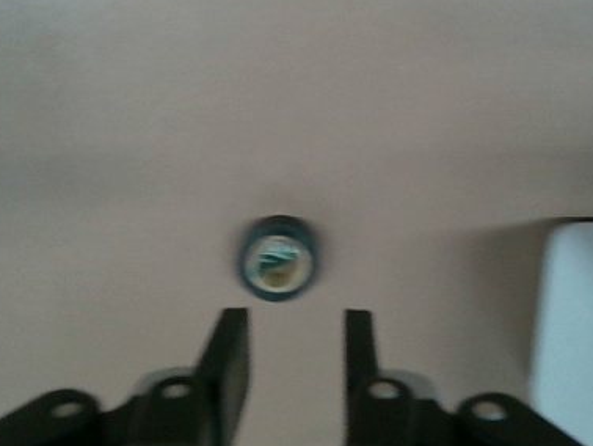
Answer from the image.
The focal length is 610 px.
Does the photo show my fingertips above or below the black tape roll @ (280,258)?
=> Below
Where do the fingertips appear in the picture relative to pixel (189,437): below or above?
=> Above
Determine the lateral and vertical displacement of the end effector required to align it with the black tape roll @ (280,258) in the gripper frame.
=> Left 0.9 in, then down 1.2 in
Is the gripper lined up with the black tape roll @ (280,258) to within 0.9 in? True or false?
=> False
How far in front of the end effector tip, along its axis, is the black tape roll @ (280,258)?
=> About 8.4 in
